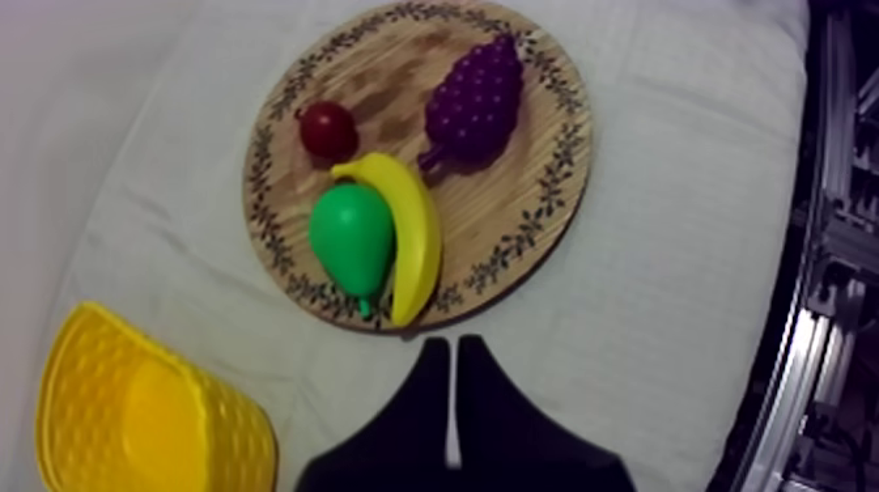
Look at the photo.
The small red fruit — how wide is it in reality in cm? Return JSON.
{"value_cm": 4.9}

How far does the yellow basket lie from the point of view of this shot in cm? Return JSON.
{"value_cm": 43.3}

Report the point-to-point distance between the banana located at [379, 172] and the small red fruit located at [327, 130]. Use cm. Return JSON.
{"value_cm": 6.6}

